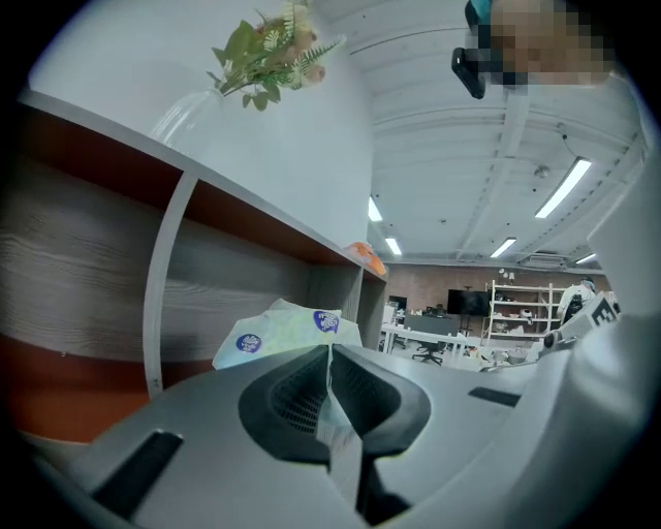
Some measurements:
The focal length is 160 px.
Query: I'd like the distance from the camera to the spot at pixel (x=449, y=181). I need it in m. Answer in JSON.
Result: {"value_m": 1.864}
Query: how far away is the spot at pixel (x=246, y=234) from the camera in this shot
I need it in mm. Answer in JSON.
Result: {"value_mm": 211}
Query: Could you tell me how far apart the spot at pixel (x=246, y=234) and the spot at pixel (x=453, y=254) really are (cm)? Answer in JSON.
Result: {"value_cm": 590.9}
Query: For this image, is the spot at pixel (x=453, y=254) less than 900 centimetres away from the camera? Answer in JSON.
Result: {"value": true}
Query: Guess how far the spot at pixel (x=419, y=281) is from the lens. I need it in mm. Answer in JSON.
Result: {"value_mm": 5114}
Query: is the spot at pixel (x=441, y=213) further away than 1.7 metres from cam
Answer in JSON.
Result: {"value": true}
